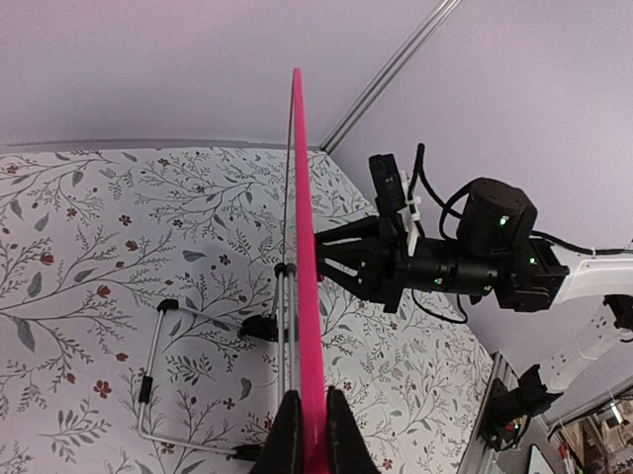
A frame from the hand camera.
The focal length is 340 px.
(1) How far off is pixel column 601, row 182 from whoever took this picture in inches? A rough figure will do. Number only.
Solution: 22
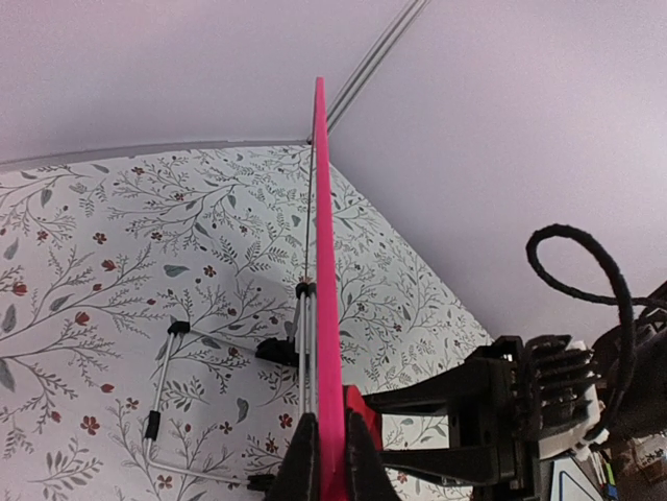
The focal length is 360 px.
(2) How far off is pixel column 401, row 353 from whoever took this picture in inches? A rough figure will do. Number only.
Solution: 21
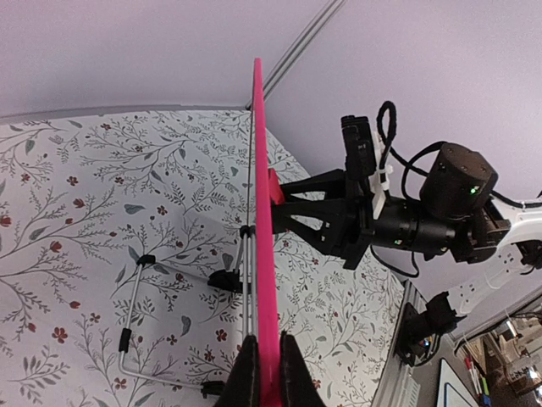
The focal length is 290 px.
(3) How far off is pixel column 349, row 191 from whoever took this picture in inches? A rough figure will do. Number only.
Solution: 11
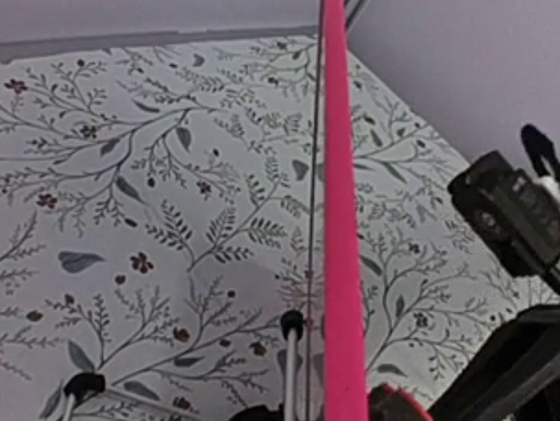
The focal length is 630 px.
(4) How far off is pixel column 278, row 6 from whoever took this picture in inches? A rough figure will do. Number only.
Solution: 31
